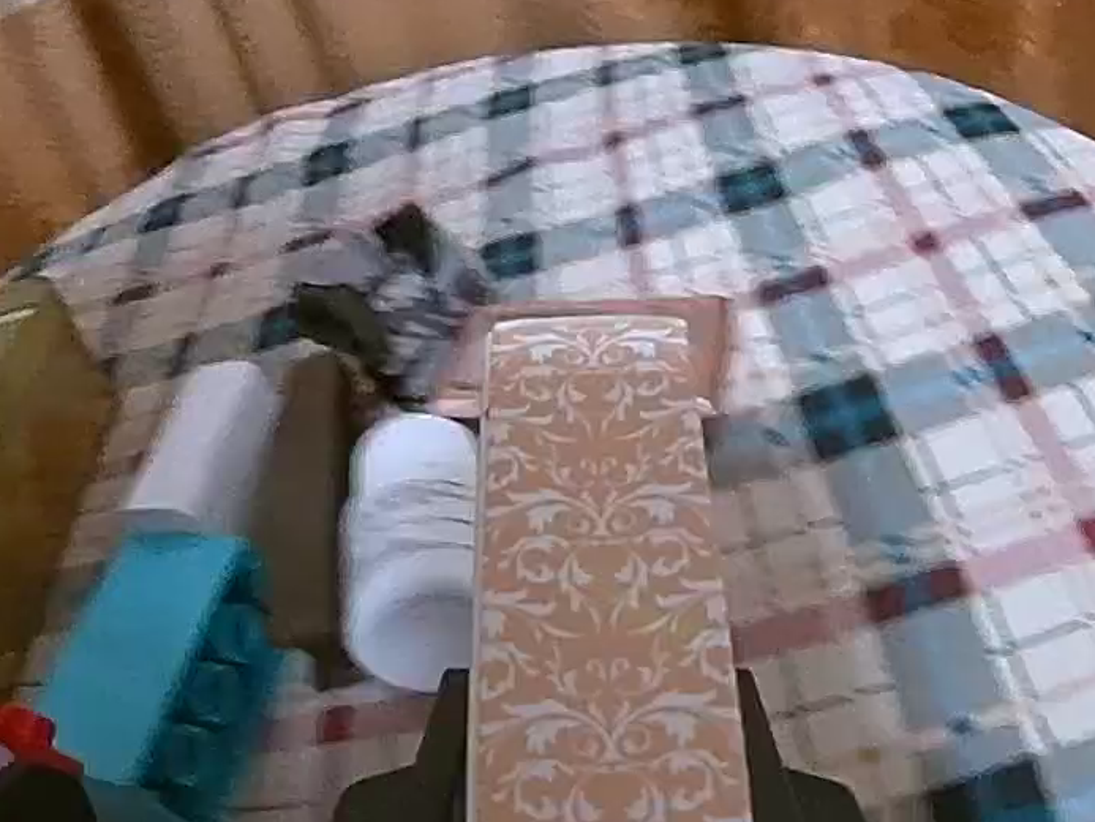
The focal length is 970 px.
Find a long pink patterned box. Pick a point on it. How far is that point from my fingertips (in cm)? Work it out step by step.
Where the fingertips would meet: pixel (595, 714), depth ≈ 12.9 cm
Long pink patterned box: pixel (607, 731), depth ≈ 8.5 cm
Ahead = object depth − fingertip depth = 8.5 − 12.9 = -4.4 cm
Right of the fingertips ≈ 0.1 cm
Down from the fingertips ≈ -1.1 cm
Total distance = √(ahead² + right² + down²) = √((-4.4)² + 0.1² + (-1.1)²) = 4.5 cm
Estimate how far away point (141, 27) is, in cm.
46.3
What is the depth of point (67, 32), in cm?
44.9
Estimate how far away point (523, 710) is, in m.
0.09
